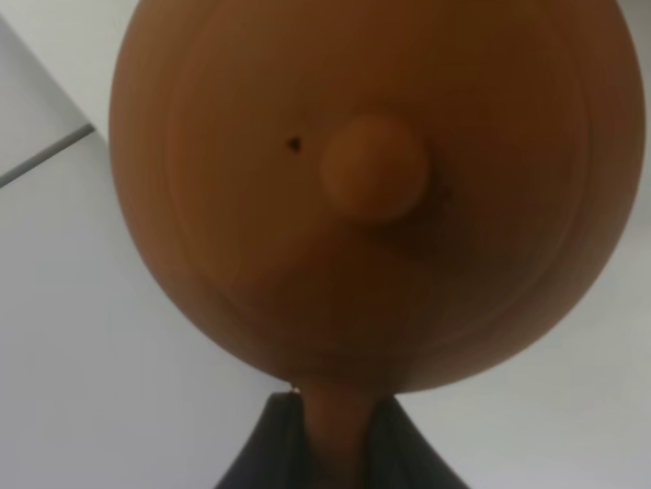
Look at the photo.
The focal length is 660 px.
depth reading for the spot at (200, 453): 0.336 m
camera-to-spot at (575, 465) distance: 0.273 m
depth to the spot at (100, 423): 0.305 m
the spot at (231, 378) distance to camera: 0.339 m
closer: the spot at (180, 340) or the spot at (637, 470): the spot at (637, 470)
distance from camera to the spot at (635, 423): 0.243 m
